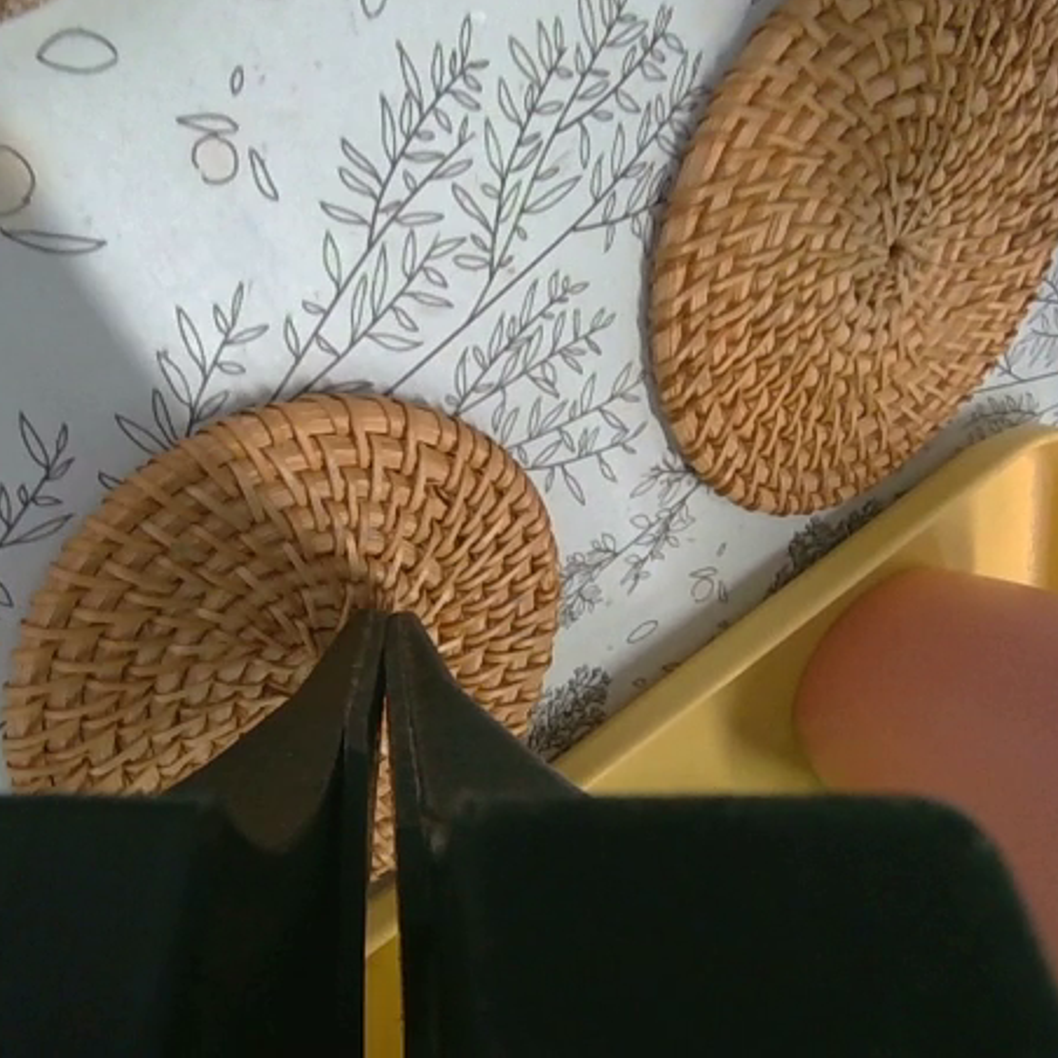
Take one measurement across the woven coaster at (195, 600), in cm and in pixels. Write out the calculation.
Physical span ≈ 8.7 cm
Edges: (21, 628), (552, 543)
Apparent span = √((552 − 21)² + (628 − 543)²) = 538 px
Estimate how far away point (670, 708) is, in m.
0.190
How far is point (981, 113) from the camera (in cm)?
16.7
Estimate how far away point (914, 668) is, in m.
0.199
